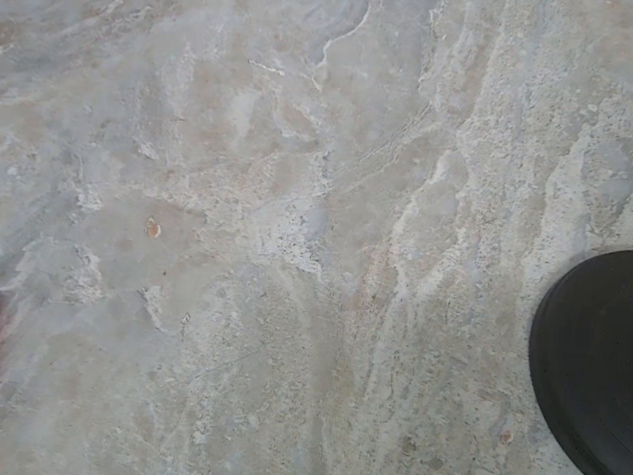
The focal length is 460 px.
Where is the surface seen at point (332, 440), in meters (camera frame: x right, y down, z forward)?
(0.008, 0.083, 0.205)

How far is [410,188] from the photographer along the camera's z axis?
0.869ft

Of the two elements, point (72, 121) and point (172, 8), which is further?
point (172, 8)

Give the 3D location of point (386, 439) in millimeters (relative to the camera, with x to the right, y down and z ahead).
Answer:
(32, 83, 203)

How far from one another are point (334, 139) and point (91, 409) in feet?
0.594

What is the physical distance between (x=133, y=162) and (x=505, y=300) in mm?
223

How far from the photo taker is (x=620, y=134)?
27.8cm

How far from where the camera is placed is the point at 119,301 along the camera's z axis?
246 millimetres

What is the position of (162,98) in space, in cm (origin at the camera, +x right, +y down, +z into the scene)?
(-9.7, -8.3, 31.1)

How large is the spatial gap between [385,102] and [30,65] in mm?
237

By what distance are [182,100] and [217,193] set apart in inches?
2.96

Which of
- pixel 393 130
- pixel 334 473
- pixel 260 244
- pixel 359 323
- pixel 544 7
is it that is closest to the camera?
pixel 334 473

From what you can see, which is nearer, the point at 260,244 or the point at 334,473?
the point at 334,473

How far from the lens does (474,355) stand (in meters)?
0.216

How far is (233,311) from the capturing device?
23.8cm

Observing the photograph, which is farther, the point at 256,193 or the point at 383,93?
the point at 383,93

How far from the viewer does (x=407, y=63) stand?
0.314m

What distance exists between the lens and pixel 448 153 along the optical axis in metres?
0.276

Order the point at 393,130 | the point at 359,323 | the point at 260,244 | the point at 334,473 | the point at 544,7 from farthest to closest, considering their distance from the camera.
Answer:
the point at 544,7, the point at 393,130, the point at 260,244, the point at 359,323, the point at 334,473

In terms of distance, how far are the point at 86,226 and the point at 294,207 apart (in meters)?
0.112

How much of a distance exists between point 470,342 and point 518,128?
139 mm

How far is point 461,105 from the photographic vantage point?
293 mm

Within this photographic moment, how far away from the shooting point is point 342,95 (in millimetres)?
303
